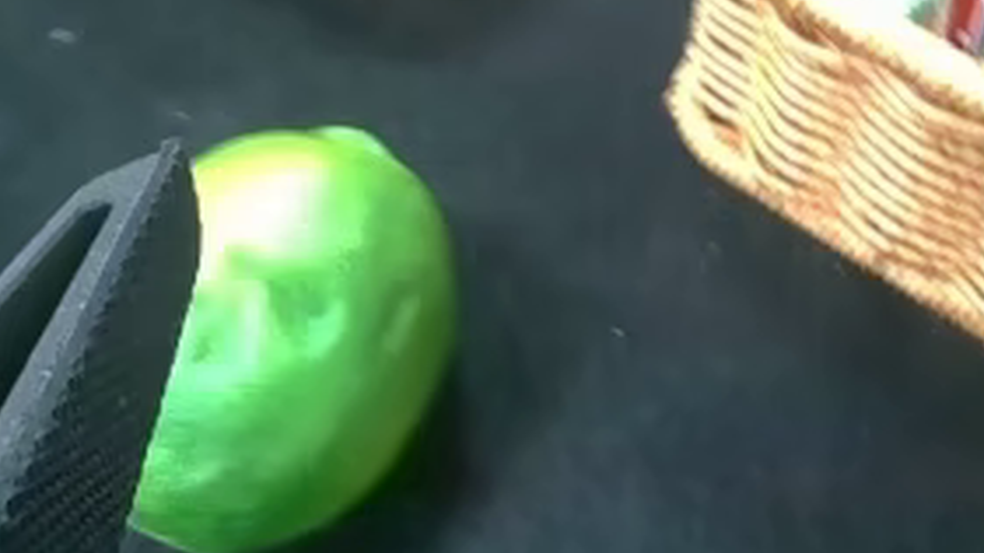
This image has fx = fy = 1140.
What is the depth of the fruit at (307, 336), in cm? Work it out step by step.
True size ≈ 7.9 cm
Edge pixels: (268, 548), (347, 129)
Size in the image = √((347 − 268)² + (548 − 129)²) = 426 px
Distance = focal length × true size ÷ size in the image = 1140 × 7.9 ÷ 426 = 21.1 cm
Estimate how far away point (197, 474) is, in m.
0.19
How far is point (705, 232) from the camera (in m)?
0.27
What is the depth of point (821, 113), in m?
0.24
